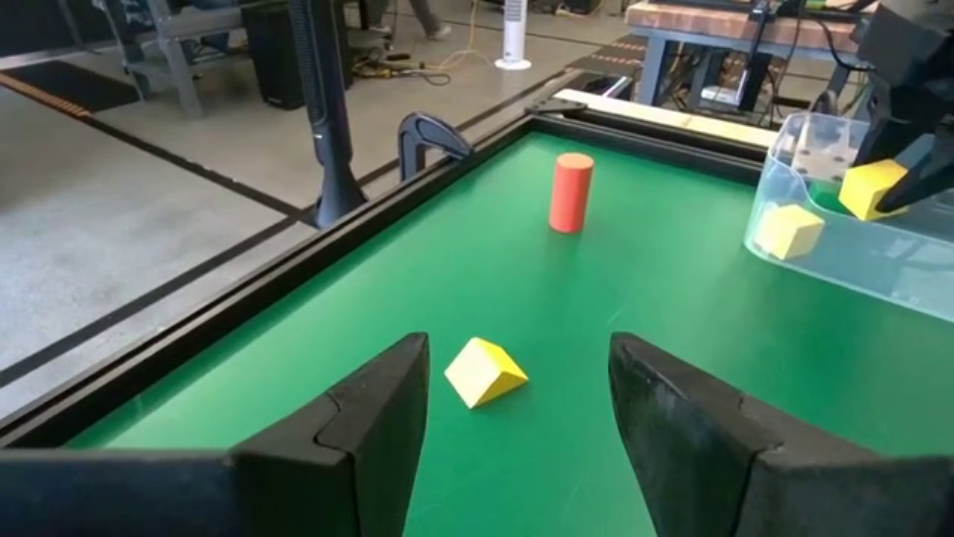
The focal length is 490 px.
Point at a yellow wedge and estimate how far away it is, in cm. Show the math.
Location: (488, 370)
Edges: (462, 347), (501, 396)
Span in the image = sqrt((501 - 462)**2 + (396 - 347)**2) = 63 px
Real span ~ 3.6 cm
Depth = focal length * real span / span in the image = 490 * 3.6 / 63 = 28.0 cm
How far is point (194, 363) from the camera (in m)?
0.292
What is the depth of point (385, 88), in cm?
338.6
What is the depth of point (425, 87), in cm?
341.3
